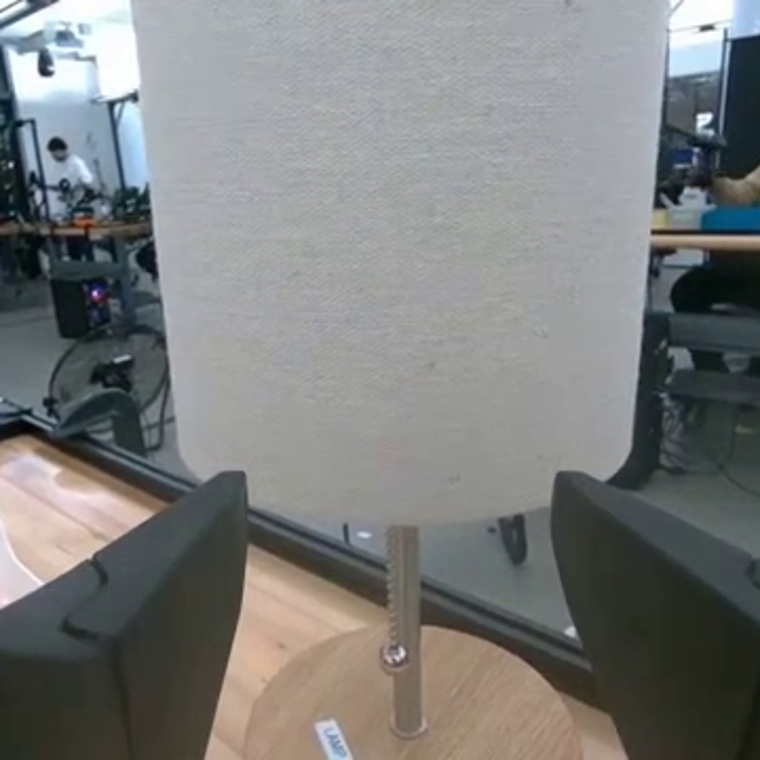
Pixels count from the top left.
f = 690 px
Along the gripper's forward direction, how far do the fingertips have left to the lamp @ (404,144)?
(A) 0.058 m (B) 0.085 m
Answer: (B)
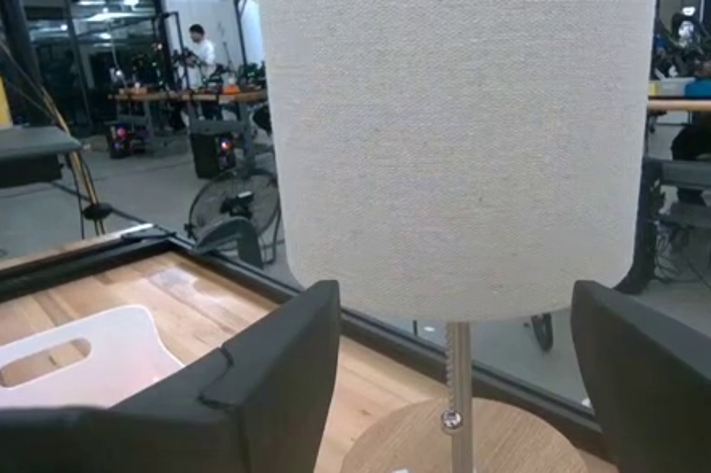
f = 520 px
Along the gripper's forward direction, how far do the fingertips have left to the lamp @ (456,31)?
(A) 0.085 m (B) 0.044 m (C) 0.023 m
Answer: (A)
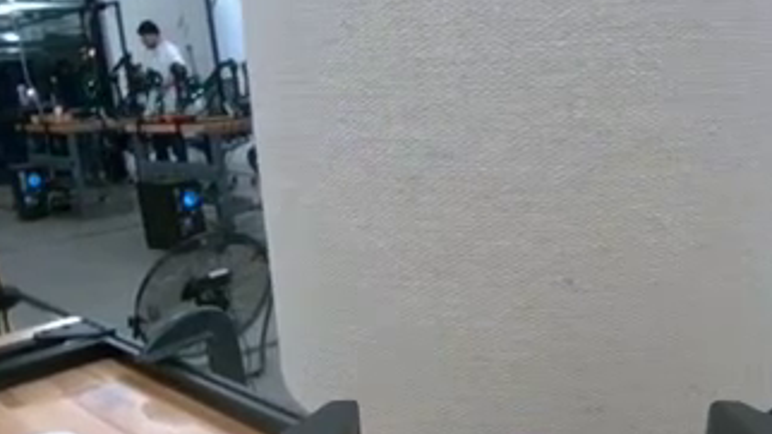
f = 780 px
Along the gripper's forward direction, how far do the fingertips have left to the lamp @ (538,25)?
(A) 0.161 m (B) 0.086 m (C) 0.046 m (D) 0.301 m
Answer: (B)
